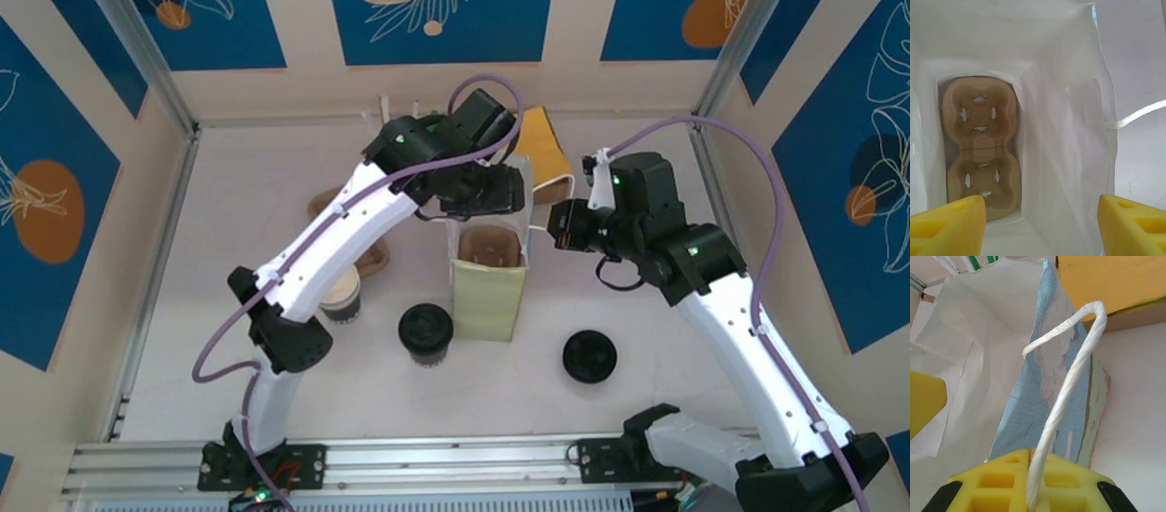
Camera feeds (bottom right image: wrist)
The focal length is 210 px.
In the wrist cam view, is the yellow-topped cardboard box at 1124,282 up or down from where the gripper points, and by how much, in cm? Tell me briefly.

6.7 cm up in the wrist view.

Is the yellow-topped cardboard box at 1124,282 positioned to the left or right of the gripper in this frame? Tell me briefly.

right

